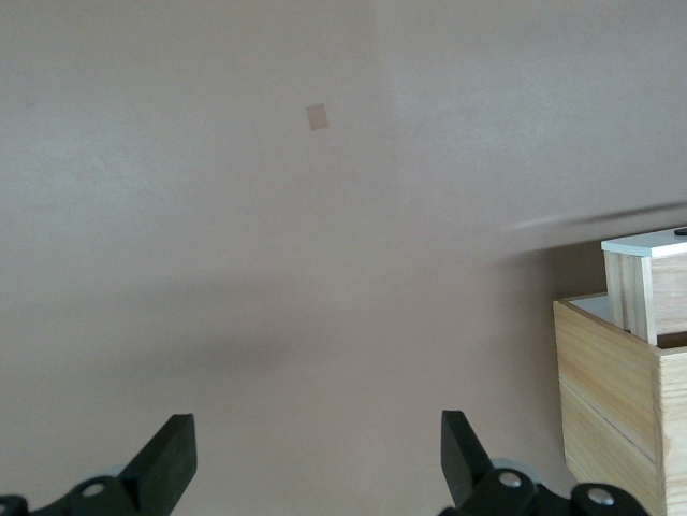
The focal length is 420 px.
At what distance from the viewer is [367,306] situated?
0.571m

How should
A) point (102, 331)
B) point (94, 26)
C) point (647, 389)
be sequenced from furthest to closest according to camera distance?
point (102, 331) → point (94, 26) → point (647, 389)

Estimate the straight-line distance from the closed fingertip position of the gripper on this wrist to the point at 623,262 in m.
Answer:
0.387

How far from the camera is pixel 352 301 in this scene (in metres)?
0.570

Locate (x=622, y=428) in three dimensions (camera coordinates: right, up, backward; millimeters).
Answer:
(298, -179, -446)

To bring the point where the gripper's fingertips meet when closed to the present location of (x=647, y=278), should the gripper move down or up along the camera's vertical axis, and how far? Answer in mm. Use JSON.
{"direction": "up", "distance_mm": 47}

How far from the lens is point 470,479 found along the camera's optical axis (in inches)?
4.49

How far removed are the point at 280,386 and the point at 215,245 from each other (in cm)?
21.7

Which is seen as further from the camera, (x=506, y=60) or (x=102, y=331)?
(x=102, y=331)

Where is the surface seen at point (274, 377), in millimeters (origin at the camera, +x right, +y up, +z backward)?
(-103, -163, -588)

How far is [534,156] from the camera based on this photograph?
1.764 ft

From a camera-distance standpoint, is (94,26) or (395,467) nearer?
(94,26)

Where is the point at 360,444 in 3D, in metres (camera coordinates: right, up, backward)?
(0.019, -0.266, -0.606)

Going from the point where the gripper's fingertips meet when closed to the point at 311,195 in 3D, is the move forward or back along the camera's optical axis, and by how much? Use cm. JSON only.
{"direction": "forward", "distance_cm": 38.2}

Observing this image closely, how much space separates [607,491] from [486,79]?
527mm

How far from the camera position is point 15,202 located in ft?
1.799

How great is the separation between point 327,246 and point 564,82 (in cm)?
36.6

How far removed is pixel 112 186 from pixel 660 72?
2.356 feet

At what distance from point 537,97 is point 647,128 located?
15.0 cm

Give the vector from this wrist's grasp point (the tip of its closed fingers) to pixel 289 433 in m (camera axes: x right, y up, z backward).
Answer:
(-0.073, -0.186, -0.439)

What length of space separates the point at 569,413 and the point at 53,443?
74.2 centimetres

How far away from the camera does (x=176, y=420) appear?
14.4 cm

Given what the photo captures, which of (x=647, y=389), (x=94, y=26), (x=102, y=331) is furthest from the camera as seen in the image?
(x=102, y=331)

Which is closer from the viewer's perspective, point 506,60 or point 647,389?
point 647,389

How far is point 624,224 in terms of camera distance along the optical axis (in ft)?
1.813

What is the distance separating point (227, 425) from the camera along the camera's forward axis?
601 mm

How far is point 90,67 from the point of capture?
52.0cm
